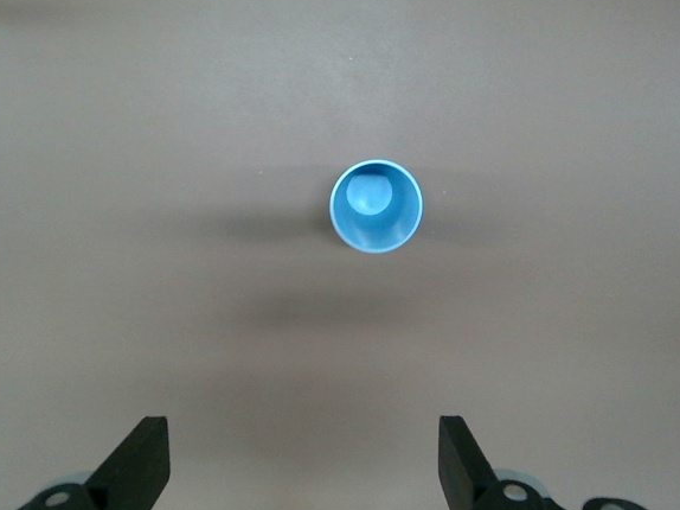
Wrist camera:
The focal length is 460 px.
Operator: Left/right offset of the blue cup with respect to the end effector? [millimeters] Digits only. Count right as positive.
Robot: +55
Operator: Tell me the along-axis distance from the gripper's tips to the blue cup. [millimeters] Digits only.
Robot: 343
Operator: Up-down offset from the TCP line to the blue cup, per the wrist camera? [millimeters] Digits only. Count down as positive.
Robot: -93
